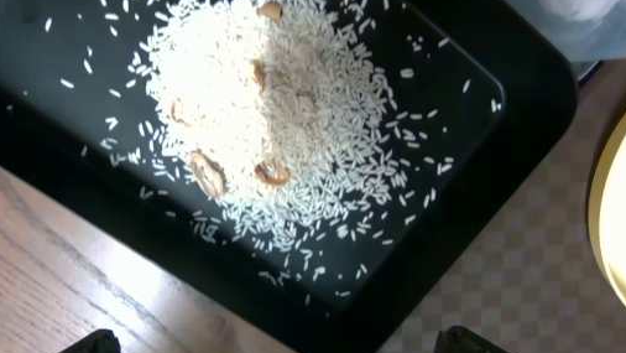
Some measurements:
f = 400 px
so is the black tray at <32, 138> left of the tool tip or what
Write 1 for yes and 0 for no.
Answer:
1
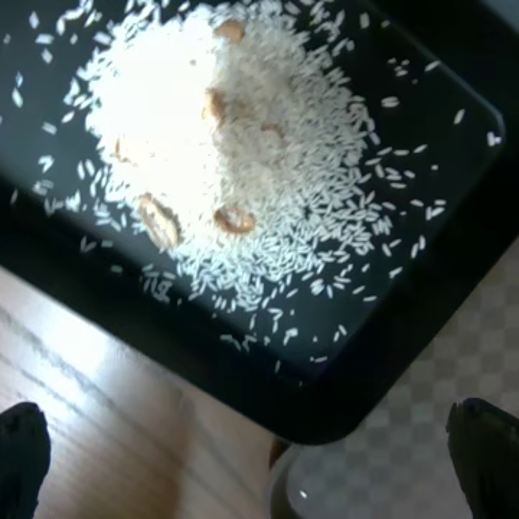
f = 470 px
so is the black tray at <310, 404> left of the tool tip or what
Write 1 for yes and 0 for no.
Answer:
0
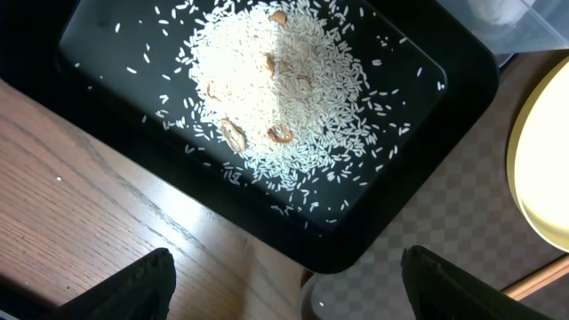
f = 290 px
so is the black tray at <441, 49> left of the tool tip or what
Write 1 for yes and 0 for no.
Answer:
0
